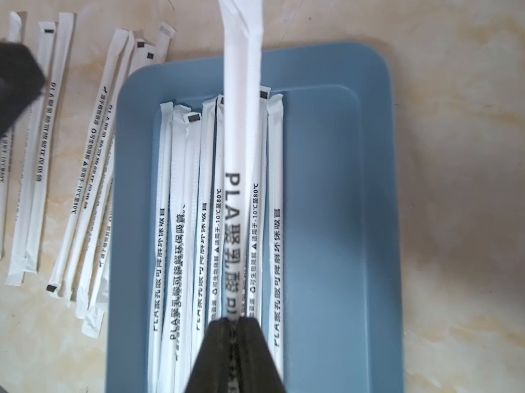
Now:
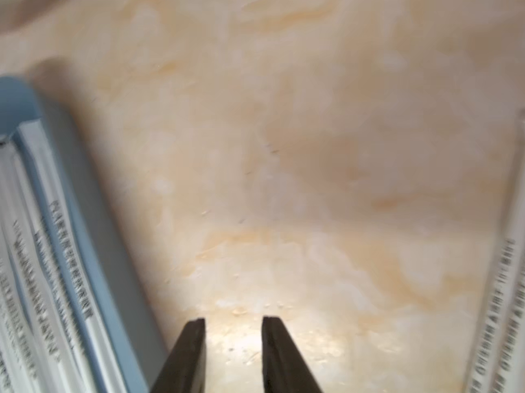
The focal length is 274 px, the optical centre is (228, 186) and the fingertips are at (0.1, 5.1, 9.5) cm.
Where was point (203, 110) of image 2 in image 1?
out of view
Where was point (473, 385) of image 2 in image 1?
out of view
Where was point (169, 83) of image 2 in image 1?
[499, 134]
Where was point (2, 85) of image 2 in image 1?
[345, 49]
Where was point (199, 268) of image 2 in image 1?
[449, 342]
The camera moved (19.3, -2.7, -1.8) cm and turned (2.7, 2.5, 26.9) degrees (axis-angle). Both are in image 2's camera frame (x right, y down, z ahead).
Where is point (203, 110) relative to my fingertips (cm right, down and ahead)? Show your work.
In image 1: out of view, so can't triangulate
Estimated depth ≈ 20.8 cm
Right of the camera ≈ -1.9 cm
Down from the camera ≈ -5.4 cm
Offset = (right, down, depth) - fingertips = (-1.9, -5.4, 20.8) - (0.1, 5.1, 9.5) = (-2.0, -10.5, 11.3) cm
Between the fingers? no
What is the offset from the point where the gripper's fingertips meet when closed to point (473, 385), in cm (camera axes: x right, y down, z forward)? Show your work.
In image 1: out of view, so can't triangulate
Estimated depth ≈ 16.2 cm
Right of the camera ≈ 14.5 cm
Down from the camera ≈ 11.0 cm
Offset = (right, down, depth) - fingertips = (14.5, 11.0, 16.2) - (0.1, 5.1, 9.5) = (14.4, 5.9, 6.7) cm
Between the fingers? no
